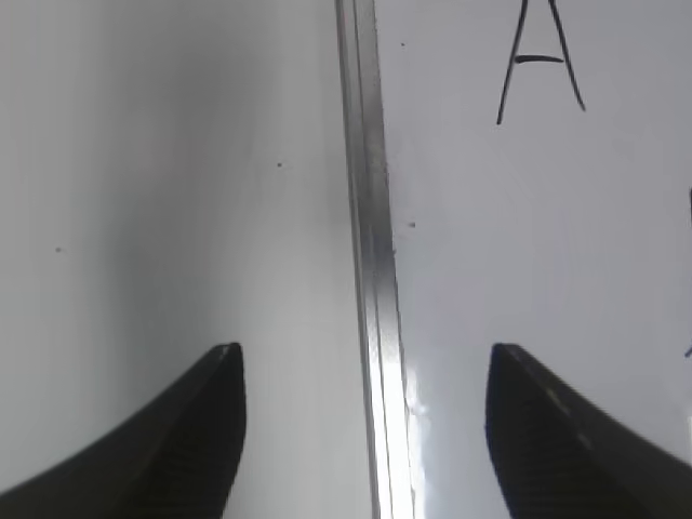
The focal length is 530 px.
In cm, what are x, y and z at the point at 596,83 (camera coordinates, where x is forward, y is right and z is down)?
(29.3, 13.6, -8.6)

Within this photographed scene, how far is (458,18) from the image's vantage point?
29.0 centimetres

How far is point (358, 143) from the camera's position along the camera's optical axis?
0.931 feet

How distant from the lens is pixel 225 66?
285 millimetres

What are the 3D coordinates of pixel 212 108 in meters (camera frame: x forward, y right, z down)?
(0.283, -0.071, -0.071)

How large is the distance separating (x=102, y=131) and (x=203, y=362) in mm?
215

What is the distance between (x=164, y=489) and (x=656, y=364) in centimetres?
28.6

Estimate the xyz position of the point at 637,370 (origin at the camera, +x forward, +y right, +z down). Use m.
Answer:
(0.286, 0.155, 0.068)

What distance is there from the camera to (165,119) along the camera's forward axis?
0.922 feet

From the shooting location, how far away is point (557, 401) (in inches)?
3.55

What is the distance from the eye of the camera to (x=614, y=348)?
286mm

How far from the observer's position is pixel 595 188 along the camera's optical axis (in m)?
0.290

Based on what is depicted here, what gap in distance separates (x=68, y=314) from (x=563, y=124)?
0.278 m

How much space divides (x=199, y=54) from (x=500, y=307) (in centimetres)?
20.9

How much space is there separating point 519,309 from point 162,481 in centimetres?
23.9

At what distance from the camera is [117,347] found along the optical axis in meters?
0.273

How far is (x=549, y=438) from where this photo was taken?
0.280 feet

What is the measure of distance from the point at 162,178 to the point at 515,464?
0.761 ft
